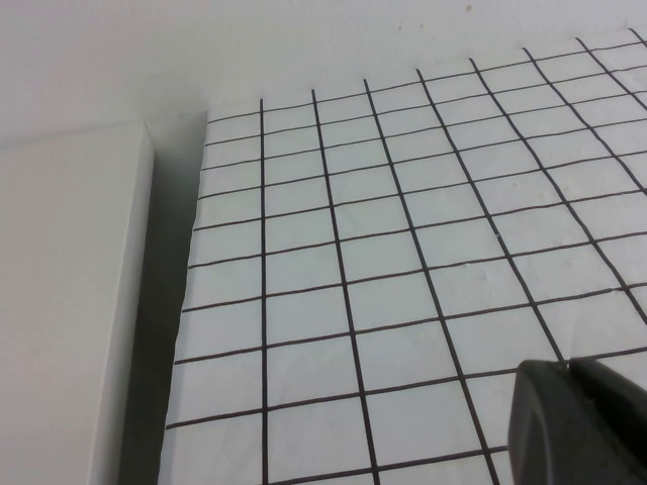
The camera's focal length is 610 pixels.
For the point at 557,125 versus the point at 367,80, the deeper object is the point at 367,80.
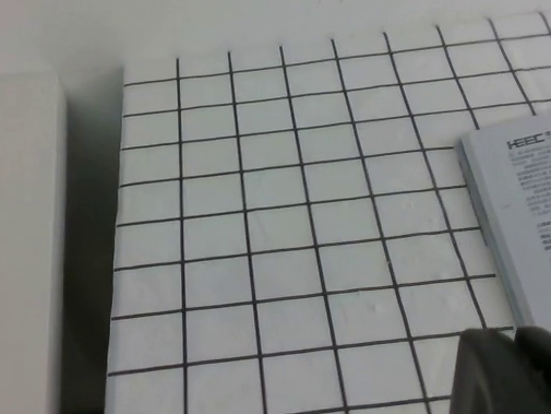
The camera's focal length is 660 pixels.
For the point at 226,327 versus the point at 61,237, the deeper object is the point at 61,237.
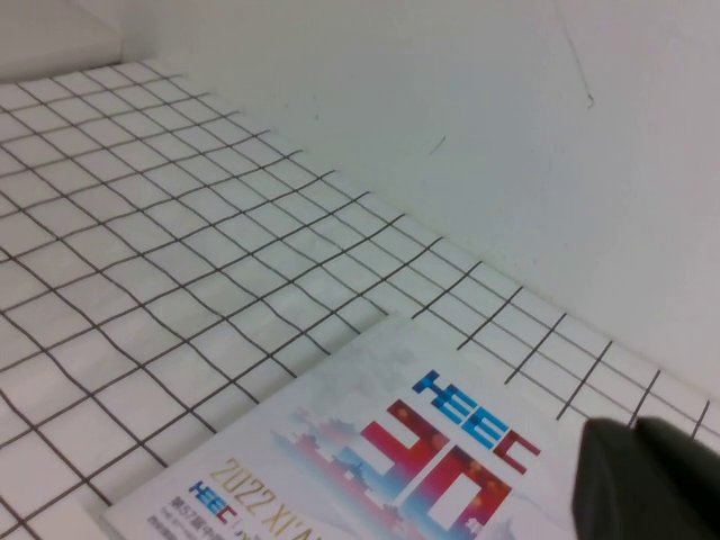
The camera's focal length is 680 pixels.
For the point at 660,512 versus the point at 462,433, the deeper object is the point at 462,433.
